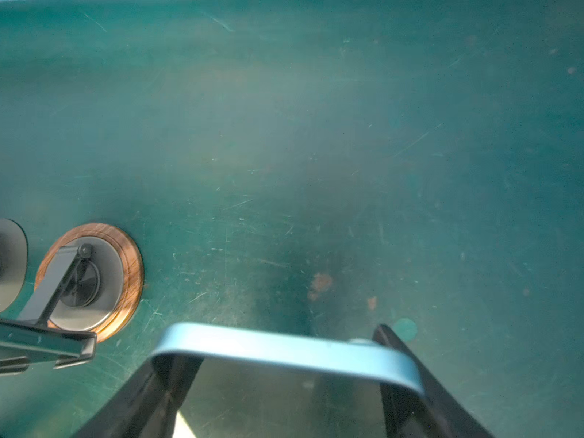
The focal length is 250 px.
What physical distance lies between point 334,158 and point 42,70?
31.9 centimetres

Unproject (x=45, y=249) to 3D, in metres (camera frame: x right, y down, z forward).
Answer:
(-0.224, 0.026, 0.208)

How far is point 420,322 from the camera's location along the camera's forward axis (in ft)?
0.665

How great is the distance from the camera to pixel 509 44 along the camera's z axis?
0.233 m

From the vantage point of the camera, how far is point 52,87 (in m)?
0.228

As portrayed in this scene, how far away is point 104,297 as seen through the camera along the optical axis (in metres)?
0.193

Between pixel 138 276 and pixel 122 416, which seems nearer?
pixel 122 416

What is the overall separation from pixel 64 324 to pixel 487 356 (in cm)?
32.4

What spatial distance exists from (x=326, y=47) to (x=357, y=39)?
30 mm

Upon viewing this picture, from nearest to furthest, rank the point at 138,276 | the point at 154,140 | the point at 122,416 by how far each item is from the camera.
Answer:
the point at 122,416 → the point at 138,276 → the point at 154,140

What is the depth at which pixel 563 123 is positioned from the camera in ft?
0.733

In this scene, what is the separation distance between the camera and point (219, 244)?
0.208 m

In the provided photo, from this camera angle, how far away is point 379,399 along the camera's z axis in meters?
0.192

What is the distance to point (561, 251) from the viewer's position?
21.0cm

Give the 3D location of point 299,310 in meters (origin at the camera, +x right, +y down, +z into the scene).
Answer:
(0.005, 0.067, 0.202)

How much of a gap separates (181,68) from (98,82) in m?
0.088

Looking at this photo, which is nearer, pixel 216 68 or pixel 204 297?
pixel 204 297
